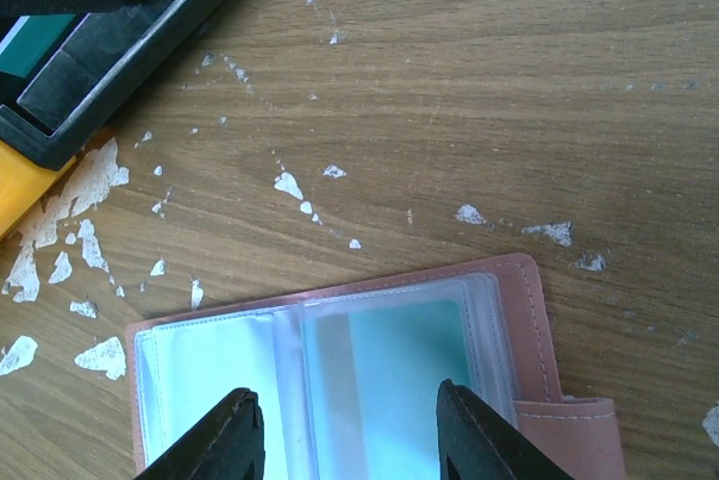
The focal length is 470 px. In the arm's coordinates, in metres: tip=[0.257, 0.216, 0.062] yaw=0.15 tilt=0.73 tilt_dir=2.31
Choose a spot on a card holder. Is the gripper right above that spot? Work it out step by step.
Card holder: at (344, 363)
Spot straight below the gripper: (408, 388)
Gap right in the image ≈ -0.020 m
Gap up in the image ≈ 0.005 m
Image right, in the arm's axes = (cos(yaw), sin(yaw)) = (cos(0.15), sin(0.15)) = (0.989, 0.149)
Image up, in the arm's axes = (-sin(yaw), cos(yaw)) = (-0.149, 0.989)
Move = gap right * image right + gap up * image up = -0.020 * (0.989, 0.149) + 0.005 * (-0.149, 0.989) = (-0.021, 0.002) m
New position = tip + move = (0.257, 0.216) + (-0.021, 0.002) = (0.236, 0.218) m
Length of the move = sqrt((-0.021)^2 + 0.002^2) = 0.021 m
Lined up (within 0.02 m)? 0.021 >= 0.02, so no
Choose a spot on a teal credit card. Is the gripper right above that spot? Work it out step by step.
Teal credit card: at (376, 363)
Spot straight below the gripper: (408, 388)
Gap right in the image ≈ -0.009 m
Gap up in the image ≈ 0.006 m
Image right, in the arm's axes = (cos(yaw), sin(yaw)) = (cos(0.15), sin(0.15)) = (0.989, 0.149)
Image up, in the arm's axes = (-sin(yaw), cos(yaw)) = (-0.149, 0.989)
Move = gap right * image right + gap up * image up = -0.009 * (0.989, 0.149) + 0.006 * (-0.149, 0.989) = (-0.010, 0.005) m
New position = tip + move = (0.257, 0.216) + (-0.010, 0.005) = (0.247, 0.221) m
Length of the move = sqrt((-0.010)^2 + 0.005^2) = 0.011 m
Lined up (within 0.02 m)? 0.011 < 0.02, so yes
